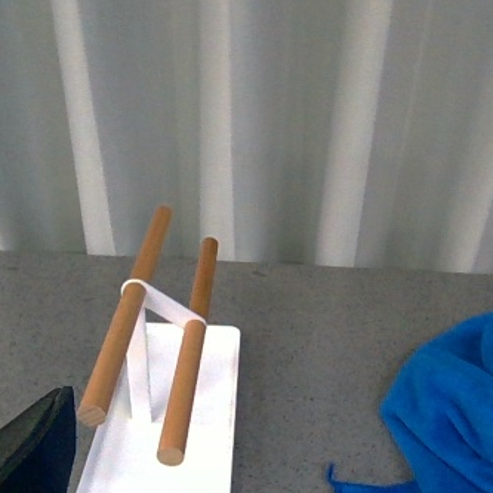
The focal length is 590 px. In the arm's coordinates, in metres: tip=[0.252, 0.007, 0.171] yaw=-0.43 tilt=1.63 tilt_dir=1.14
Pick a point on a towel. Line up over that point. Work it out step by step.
Towel: pixel (481, 443)
Going straight down, the gripper lands: below the image
Offset right in the image: about 0.162 m
Offset up in the image: about 0.253 m
Image right, in the arm's axes = (cos(yaw), sin(yaw)) = (cos(-0.43), sin(-0.43)) = (0.909, -0.417)
Image up, in the arm's axes = (-sin(yaw), cos(yaw)) = (0.417, 0.909)
Move = offset right * image right + offset up * image up = 0.162 * (0.909, -0.417) + 0.253 * (0.417, 0.909) = (0.253, 0.162) m
Target = tip + move = (0.252, 0.007) + (0.253, 0.162) = (0.505, 0.169) m
Length of the move = sqrt(0.253^2 + 0.162^2) = 0.300 m
Lined up already (within 0.02 m)? 0.300 >= 0.02, so no
